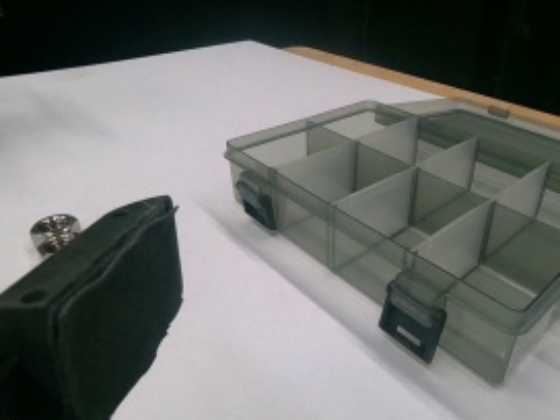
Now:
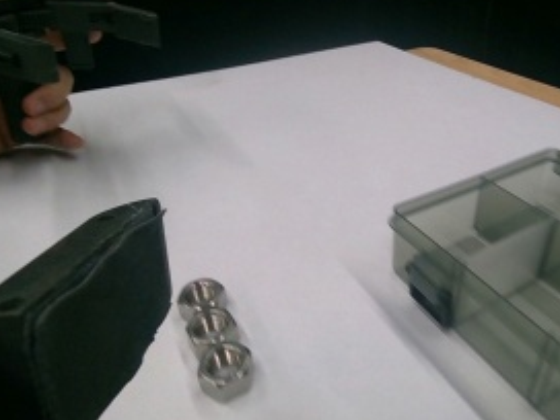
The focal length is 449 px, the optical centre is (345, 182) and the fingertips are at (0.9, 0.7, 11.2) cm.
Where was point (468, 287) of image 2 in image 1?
[283, 189]
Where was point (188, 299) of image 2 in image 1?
[41, 229]
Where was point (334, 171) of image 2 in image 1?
[193, 137]
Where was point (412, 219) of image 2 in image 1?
[247, 151]
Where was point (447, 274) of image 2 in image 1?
[265, 182]
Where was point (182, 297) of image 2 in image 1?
[35, 228]
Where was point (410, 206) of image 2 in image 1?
[244, 141]
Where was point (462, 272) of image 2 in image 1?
[275, 177]
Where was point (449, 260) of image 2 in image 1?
[265, 170]
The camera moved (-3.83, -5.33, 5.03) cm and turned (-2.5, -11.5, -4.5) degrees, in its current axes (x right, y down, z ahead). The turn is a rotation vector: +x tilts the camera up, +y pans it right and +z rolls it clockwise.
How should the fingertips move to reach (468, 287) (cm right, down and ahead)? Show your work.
In image 1: (283, 189)
Lens distortion: small
Corrected for the turn = (283, 189) rotated by (2.5, 11.5, 4.5) degrees = (374, 168)
Shift in y = 168 − 287 = -119 px
Pixels from centre = 168 − 182 = -14 px
Depth = (focal length × move down − pixels from centre × move ahead) / shift = (449 × (-5.33) − (-14) × 5.03) / (-119) = (-2393.17 − (-70.42)) / (-119) = -2322.75 / (-119) = 19.5 cm
Right of the camera = (x − centre x) × depth / focal length = (468 − 345) × 19.5 / 449 = 5.3 cm
Down from the camera = (y − centre y) × depth / focal length = (287 − 182) × 19.5 / 449 = 4.6 cm
From the fingertips = (right, down, depth) − fingertips = (5.3, 4.6, 19.5) − (0.9, 0.7, 11.2) = (4.4, 3.9, 8.3) cm
Between the fingers? no
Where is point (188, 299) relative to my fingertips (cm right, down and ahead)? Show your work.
In image 1: (41, 229)
Lens distortion: small
Corrected for the turn = (41, 229) rotated by (2.5, 11.5, 4.5) degrees = (157, 187)
Shift in y = 187 − 299 = -112 px
Pixels from centre = 187 − 182 = 5 px
Depth = (focal length × move down − pixels from centre × move ahead) / shift = (449 × (-5.33) − 5 × 5.03) / (-112) = (-2393.17 − 25.15) / (-112) = -2418.32 / (-112) = 21.6 cm
Right of the camera = (x − centre x) × depth / focal length = (188 − 345) × 21.6 / 449 = -7.6 cm
Down from the camera = (y − centre y) × depth / focal length = (299 − 182) × 21.6 / 449 = 5.6 cm
From the fingertips = (right, down, depth) − fingertips = (-7.6, 5.6, 21.6) − (0.9, 0.7, 11.2) = (-8.5, 4.9, 10.4) cm
Between the fingers? no
